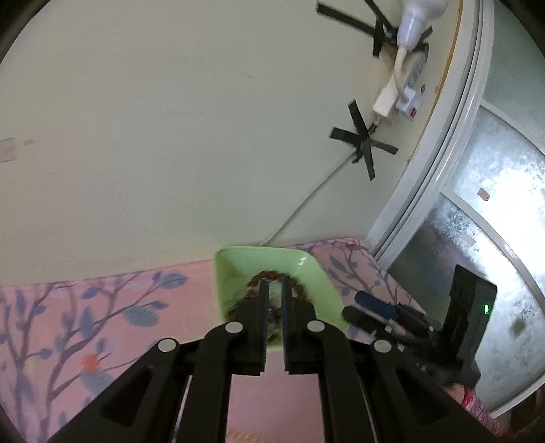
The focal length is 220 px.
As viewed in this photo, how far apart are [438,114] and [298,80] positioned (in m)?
0.452

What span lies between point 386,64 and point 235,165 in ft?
0.988

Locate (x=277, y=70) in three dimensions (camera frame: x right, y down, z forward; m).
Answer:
(0.005, -0.169, 0.197)

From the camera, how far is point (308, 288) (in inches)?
13.75

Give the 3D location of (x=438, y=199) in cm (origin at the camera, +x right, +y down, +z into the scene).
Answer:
(44.1, -6.5, 44.7)

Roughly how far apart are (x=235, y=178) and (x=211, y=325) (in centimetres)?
19.7

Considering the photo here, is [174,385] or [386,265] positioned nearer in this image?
[174,385]

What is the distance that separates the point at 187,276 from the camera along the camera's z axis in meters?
0.308

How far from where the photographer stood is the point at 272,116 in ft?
0.770

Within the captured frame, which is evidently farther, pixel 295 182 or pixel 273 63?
pixel 295 182

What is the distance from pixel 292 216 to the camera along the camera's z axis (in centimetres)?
37.0

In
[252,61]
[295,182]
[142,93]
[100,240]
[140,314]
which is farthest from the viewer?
[295,182]

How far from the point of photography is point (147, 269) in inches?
10.94

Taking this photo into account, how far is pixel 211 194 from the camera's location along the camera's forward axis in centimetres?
26.2

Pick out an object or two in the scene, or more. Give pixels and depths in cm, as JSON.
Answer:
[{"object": "basket", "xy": [308, 270], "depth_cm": 35.9}]

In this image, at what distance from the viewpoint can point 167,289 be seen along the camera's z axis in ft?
0.913

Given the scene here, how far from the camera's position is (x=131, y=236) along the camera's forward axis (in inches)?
9.13

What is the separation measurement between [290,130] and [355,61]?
0.491 feet
